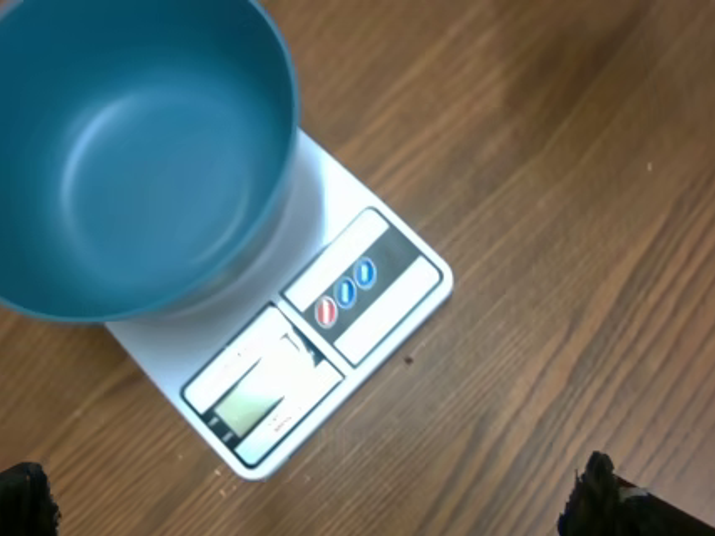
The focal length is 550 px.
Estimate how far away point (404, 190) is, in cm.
31.1
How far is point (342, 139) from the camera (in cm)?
32.3
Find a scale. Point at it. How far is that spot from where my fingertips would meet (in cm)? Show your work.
Where the fingertips would meet: at (314, 495), depth ≈ 9.5 cm
Scale: at (260, 357), depth ≈ 28.1 cm
Forward = object depth - fingertip depth = 28.1 - 9.5 = 18.6 cm
Right of the fingertips ≈ -3.0 cm
Down from the fingertips ≈ -0.5 cm
Distance = √(forward² + right² + down²) = √(18.6² + (-3.0)² + (-0.5)²) = 18.8 cm
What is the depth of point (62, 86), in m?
0.279
